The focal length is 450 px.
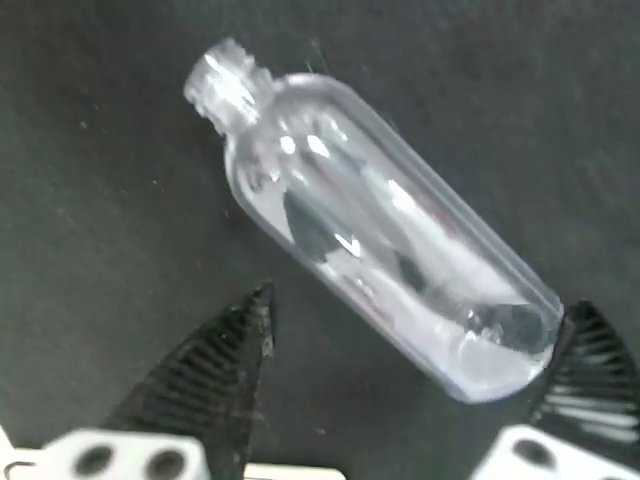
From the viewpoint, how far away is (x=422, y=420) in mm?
180

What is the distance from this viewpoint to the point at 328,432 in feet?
0.611

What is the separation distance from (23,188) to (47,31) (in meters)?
0.050

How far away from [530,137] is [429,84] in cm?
3.4

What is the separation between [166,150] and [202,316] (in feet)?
0.198

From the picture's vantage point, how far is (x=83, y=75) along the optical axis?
13.1 cm

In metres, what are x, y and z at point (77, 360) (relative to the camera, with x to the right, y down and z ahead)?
(-0.090, 0.048, 0.174)

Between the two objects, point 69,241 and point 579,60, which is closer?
point 579,60

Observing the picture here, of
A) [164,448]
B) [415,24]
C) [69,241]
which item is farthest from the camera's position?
[69,241]

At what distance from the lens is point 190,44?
12.6 centimetres

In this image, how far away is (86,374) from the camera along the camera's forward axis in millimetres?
177

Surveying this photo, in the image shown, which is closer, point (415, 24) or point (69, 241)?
point (415, 24)

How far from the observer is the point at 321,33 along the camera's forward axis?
0.406 feet

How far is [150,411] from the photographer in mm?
87

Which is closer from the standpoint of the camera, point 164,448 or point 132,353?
point 164,448

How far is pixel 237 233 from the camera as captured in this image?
14.9 cm

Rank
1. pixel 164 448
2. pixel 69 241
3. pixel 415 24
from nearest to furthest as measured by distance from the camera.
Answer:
1. pixel 164 448
2. pixel 415 24
3. pixel 69 241

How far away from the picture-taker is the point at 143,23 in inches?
4.91

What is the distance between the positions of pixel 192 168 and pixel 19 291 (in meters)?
0.082

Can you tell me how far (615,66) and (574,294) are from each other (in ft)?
0.237

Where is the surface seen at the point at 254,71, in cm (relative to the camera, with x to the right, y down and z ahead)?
(-1.7, -4.6, 12.8)

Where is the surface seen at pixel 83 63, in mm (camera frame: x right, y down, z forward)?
(-65, -48, 129)

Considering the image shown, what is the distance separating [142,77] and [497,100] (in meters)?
0.101
